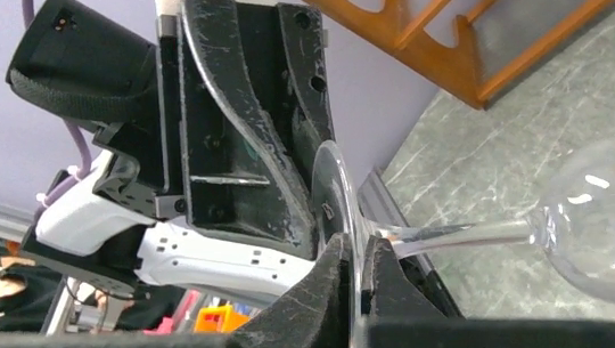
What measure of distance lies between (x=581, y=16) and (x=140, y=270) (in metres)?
0.554

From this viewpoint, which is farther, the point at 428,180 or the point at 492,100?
the point at 428,180

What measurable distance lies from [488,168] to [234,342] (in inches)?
23.31

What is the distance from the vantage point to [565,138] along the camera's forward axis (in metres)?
0.489

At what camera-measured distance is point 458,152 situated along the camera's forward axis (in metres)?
0.652

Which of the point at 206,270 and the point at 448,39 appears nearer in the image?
the point at 206,270

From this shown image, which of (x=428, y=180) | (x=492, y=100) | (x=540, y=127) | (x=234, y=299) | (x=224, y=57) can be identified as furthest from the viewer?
(x=428, y=180)

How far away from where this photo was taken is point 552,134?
0.508 metres

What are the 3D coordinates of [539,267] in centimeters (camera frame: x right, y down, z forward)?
(22.9, 9.2, 45.8)

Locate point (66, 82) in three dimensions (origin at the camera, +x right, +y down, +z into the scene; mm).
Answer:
(-121, -46, 274)

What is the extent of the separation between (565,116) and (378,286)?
0.492 meters

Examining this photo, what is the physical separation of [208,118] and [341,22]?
0.382 metres

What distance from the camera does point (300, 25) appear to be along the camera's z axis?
231 millimetres

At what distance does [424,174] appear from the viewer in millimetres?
704

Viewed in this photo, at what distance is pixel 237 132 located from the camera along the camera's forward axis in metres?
0.213

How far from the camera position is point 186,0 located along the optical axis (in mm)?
207

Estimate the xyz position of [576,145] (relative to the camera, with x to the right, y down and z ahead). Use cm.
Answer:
(27.6, -3.0, 47.3)

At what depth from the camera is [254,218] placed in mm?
203

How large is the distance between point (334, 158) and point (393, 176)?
61.6 centimetres

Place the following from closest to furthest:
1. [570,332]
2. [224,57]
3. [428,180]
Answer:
[570,332], [224,57], [428,180]

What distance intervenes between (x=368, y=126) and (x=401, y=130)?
5.7cm

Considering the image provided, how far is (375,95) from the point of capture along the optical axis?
0.782 meters

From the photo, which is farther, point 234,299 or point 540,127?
point 234,299
